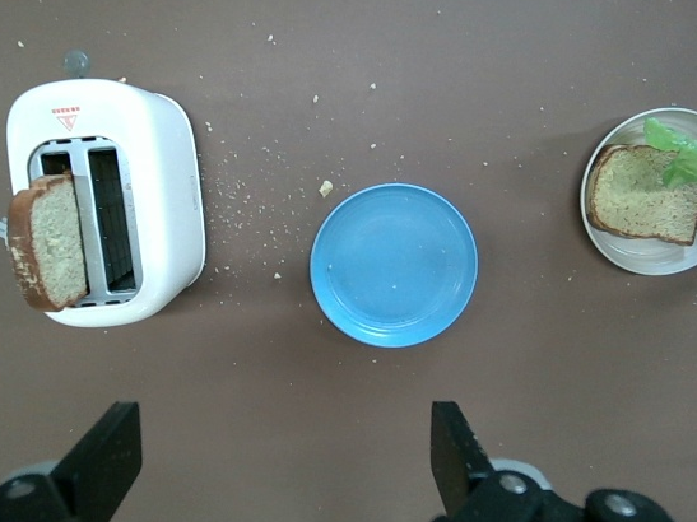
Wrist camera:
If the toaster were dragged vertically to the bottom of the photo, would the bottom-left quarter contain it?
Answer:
yes
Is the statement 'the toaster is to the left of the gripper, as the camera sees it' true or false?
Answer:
true
